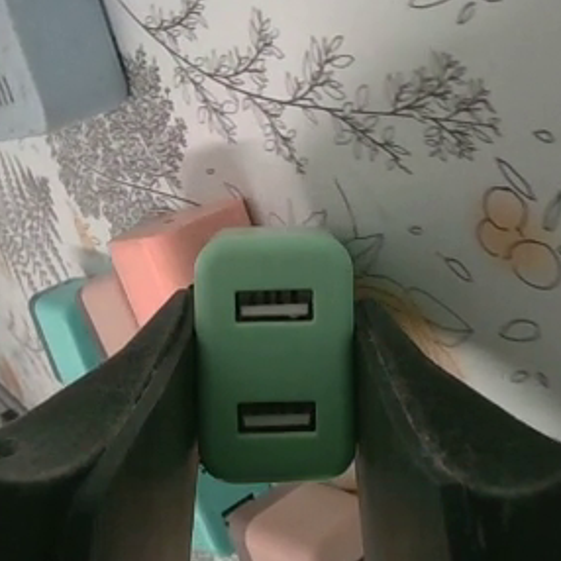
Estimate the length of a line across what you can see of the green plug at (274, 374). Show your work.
Physical span ≈ 4.0 cm
Edges: (272, 229), (277, 478)
Apparent span = √((277 − 272)² + (478 − 229)²) = 249 px
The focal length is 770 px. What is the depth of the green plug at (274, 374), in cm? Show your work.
Depth = focal length × physical span ÷ apparent span = 770 × 4.0 ÷ 249 = 12.4 cm
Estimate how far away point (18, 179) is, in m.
0.359
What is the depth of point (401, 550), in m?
0.082
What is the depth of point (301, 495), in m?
0.202
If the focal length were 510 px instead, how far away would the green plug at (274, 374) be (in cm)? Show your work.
Depth = focal length × physical span ÷ apparent span = 510 × 4.0 ÷ 249 = 8.2 cm
